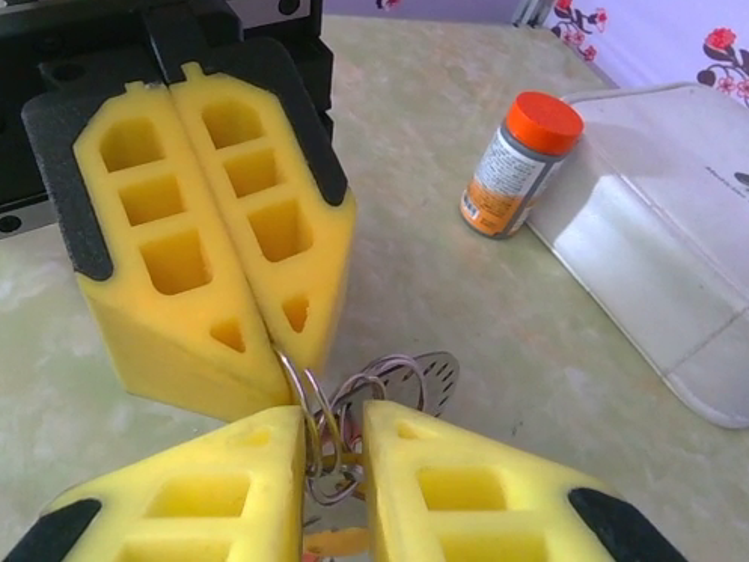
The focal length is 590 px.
For a person standing where the camera is and facing the same way, which hand, right or left, is nearer to the white zip case at (681,276)?
[A] left
[B] right
-> [B]
Suppose the image is cut in two down the middle and only the left piece is saved. Is the white zip case at (681,276) in the saved piece?
[A] no
[B] yes
-> [A]
